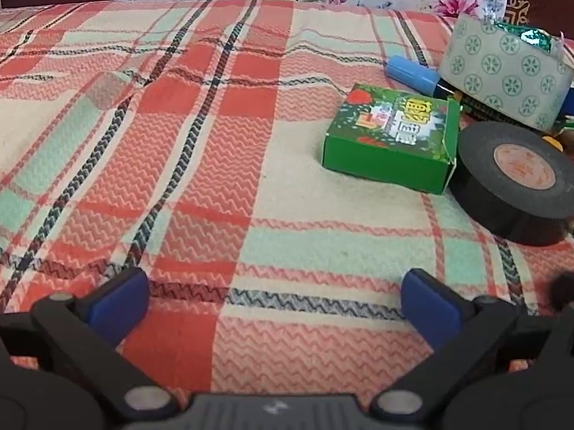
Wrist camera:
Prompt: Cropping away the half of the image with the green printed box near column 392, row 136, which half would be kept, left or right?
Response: Left

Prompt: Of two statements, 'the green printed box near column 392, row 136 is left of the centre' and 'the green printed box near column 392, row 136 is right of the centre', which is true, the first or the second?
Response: The second

